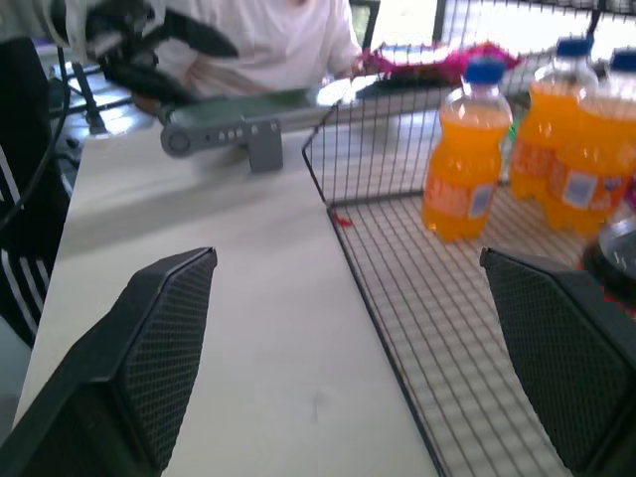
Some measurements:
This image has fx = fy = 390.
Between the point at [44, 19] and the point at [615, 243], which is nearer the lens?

point at [615, 243]

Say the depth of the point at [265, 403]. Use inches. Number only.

9.8

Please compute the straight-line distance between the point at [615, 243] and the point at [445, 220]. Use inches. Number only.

6.8

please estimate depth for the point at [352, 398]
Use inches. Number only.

9.8

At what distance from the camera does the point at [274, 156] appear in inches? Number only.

19.3

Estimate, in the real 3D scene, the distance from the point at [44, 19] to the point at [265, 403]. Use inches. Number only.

14.6

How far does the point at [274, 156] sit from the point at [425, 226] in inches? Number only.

8.3

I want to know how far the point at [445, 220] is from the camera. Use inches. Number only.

14.1

